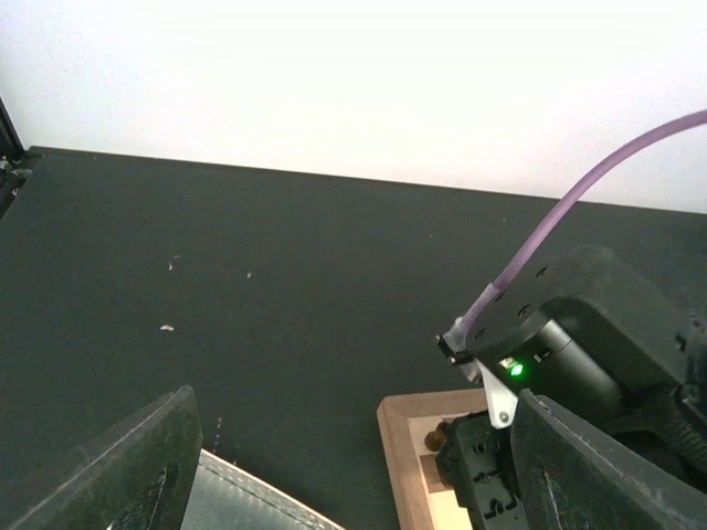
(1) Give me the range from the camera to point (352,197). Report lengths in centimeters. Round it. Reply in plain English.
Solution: The range from the camera to point (352,197) is 62 cm.
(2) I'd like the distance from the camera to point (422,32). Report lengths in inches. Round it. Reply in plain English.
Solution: From the lens, point (422,32) is about 21 in away.
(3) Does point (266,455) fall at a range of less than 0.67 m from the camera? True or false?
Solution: True
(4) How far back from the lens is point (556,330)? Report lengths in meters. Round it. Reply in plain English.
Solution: The camera sees point (556,330) at a depth of 0.16 m.
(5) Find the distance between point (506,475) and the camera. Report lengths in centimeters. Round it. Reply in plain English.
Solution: Point (506,475) appears at a camera distance of 25 cm.
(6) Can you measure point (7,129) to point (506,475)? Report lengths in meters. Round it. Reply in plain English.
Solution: The distance from point (7,129) to point (506,475) is 0.69 m.
